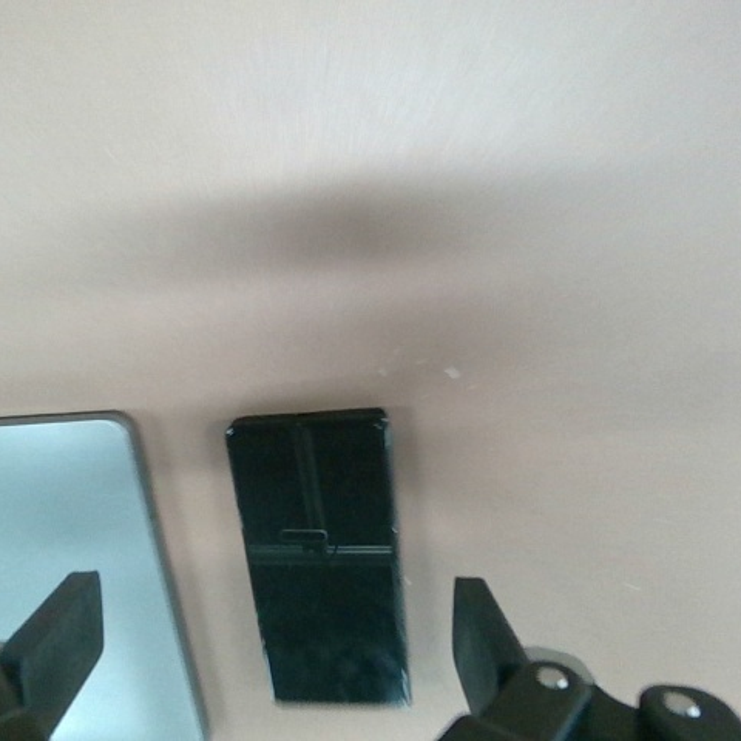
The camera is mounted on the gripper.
**Question:** Fingertips: closer than 8 inches to the phone at (323, 548)? Format: JSON
**Answer:** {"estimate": true}

